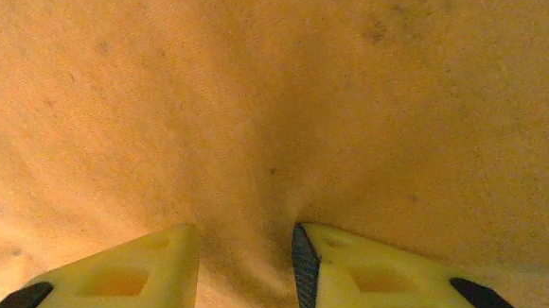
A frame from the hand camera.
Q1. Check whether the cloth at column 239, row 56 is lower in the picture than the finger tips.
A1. No.

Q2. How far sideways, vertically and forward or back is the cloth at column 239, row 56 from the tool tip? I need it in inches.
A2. The cloth is 0.1 inches to the left, 1.9 inches up and 0.1 inches forward.

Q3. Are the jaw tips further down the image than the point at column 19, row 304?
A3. No.

